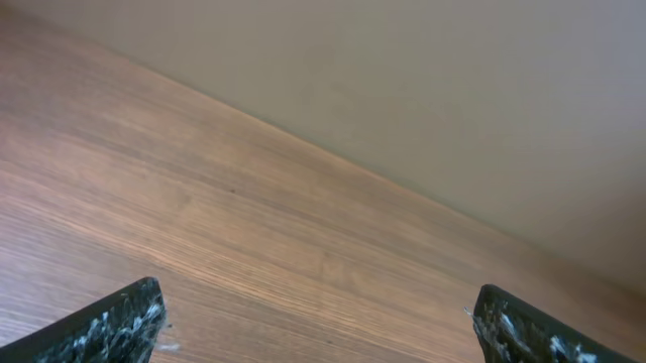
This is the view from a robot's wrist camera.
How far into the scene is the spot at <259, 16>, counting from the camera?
53.4 centimeters
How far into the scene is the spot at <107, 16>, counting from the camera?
53.9 centimeters
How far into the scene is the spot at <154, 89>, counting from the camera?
52.1 centimeters
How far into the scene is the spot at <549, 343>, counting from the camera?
6.6 centimeters
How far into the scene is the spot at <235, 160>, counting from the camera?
46.1 centimeters
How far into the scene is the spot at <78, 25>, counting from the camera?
54.6 centimeters
